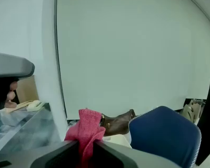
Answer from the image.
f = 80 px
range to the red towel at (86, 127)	0.09 m
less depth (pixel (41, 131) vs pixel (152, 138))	Pixel (41, 131)
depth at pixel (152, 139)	0.35 m
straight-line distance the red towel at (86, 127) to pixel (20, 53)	0.73 m
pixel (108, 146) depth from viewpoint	0.07 m
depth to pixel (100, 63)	0.68 m
